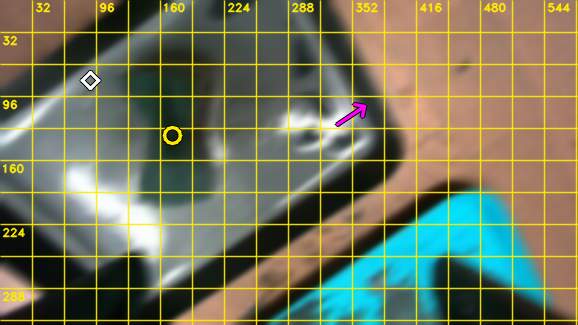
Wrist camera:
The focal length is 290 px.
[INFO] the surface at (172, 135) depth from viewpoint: 0.189 m
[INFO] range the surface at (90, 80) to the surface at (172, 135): 0.071 m
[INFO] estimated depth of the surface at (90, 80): 0.197 m
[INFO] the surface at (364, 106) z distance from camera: 0.225 m
